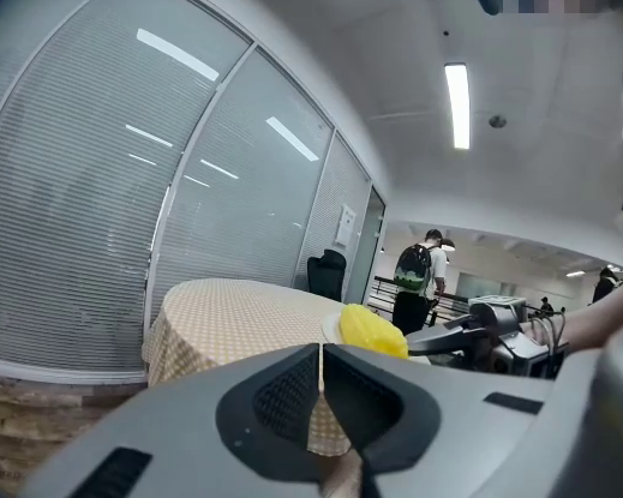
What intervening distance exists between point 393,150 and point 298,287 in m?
3.080

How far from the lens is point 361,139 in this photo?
7.007ft

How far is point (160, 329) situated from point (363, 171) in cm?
254.0

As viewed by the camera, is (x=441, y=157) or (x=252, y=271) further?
(x=441, y=157)

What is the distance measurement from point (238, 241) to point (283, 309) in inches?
24.44

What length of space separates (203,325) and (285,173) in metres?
1.212

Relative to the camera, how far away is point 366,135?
2210 mm

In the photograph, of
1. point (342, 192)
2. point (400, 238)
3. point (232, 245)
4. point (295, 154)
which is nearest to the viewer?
point (232, 245)

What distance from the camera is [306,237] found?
1.641 metres

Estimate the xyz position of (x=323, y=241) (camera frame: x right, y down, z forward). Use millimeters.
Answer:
(123, -75, 1856)

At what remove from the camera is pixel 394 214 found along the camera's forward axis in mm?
3173

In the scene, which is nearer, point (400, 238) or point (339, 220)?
point (339, 220)

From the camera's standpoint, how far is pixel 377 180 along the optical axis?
8.729ft

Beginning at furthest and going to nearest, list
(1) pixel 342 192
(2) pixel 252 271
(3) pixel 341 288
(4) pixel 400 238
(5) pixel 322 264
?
(4) pixel 400 238
(1) pixel 342 192
(3) pixel 341 288
(5) pixel 322 264
(2) pixel 252 271

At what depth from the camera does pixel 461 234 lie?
8.732 ft

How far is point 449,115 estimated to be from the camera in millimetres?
1850

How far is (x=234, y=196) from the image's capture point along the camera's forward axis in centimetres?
106.6

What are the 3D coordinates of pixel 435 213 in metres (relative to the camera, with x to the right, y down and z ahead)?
(2.107, -0.636, 2.730)

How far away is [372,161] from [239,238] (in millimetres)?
2236

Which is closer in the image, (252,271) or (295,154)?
(252,271)

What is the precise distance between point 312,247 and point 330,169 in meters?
0.809

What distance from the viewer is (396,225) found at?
3290 mm

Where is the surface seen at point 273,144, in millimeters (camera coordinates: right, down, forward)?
(-276, -754, 1200)
